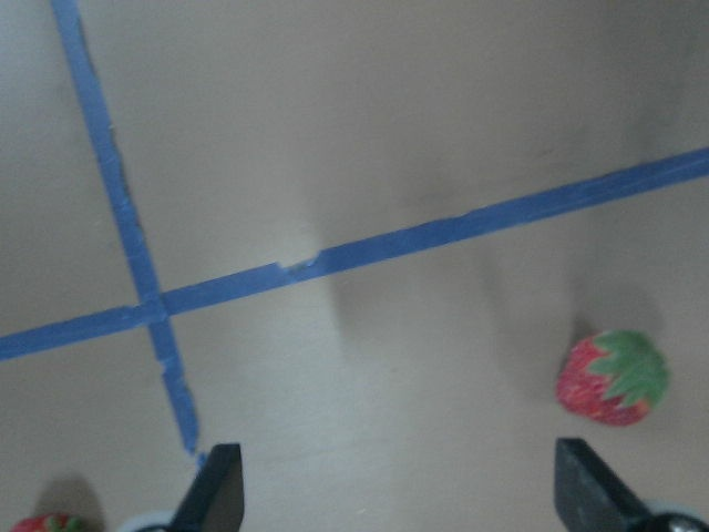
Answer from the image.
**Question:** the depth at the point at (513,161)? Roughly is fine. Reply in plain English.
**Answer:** Approximately 0.19 m.

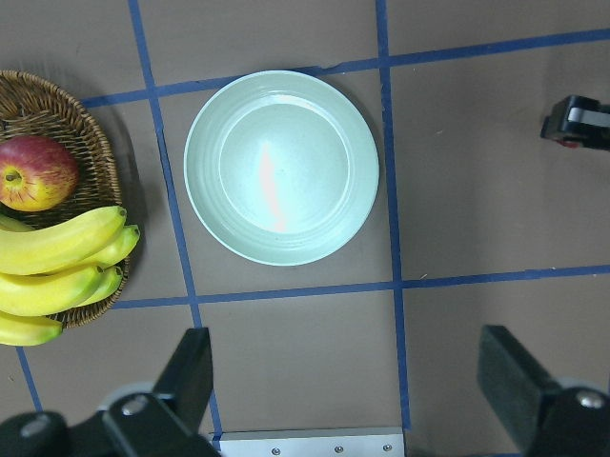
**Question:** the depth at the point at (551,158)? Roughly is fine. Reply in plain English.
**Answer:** Approximately 0.45 m.

